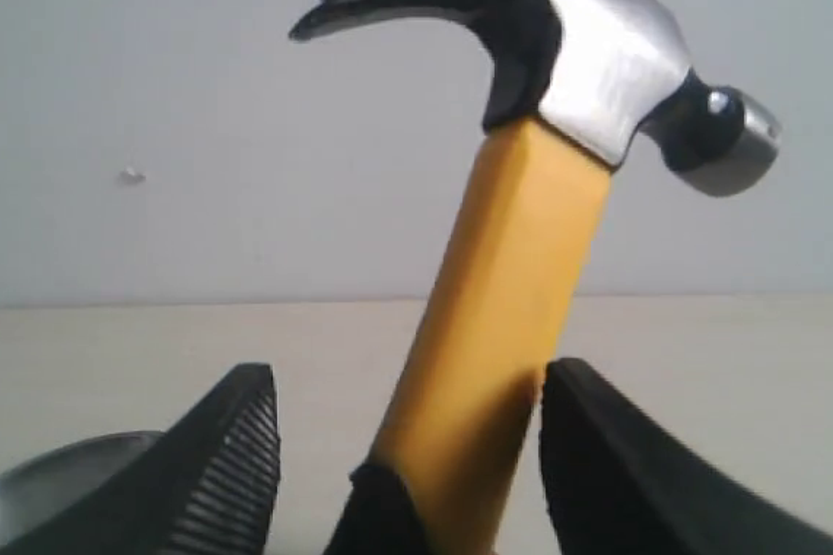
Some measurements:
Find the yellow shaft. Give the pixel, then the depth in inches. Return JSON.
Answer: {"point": [506, 270], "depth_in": 4.5}
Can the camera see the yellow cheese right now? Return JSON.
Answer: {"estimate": false}
